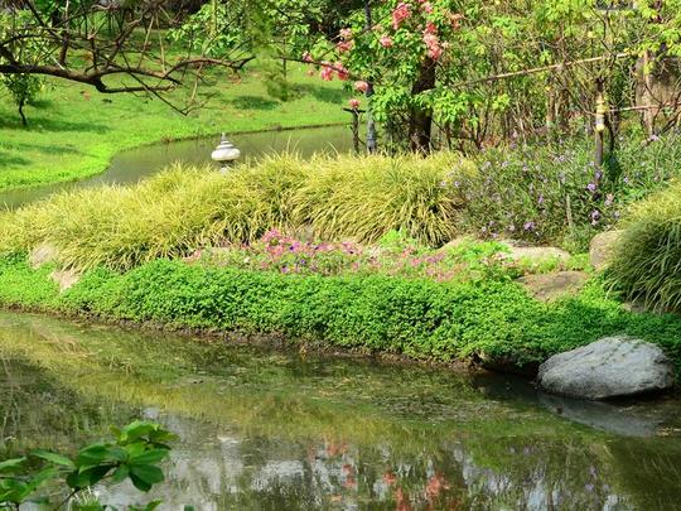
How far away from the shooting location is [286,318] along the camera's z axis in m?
11.4

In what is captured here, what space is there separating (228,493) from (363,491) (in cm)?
88

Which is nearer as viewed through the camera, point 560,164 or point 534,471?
point 534,471

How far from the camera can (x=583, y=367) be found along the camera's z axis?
943cm

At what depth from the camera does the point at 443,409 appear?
929cm

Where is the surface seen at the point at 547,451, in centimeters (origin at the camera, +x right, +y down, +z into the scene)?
(148, 139, 823)

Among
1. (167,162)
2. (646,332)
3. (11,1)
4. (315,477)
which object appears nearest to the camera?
(11,1)

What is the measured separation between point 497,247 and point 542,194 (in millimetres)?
1316

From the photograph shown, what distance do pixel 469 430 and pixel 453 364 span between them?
5.70 ft

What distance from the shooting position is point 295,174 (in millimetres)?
14431

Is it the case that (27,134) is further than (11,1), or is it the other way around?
(27,134)

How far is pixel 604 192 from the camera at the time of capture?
12.1m

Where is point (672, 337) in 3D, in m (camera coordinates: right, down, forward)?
(2.74, 0.68, 9.56)

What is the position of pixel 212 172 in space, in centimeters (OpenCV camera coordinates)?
(-169, -110, 1529)

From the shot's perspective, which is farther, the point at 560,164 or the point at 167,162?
the point at 167,162

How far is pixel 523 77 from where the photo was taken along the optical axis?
1485 centimetres

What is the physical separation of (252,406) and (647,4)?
7.04 m

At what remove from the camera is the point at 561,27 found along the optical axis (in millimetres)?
14252

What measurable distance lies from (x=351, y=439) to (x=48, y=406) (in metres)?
2.85

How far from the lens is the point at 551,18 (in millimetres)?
13089

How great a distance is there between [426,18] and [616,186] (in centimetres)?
474

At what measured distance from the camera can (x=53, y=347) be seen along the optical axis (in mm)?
11975

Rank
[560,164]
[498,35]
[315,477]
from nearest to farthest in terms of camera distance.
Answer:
[315,477], [560,164], [498,35]
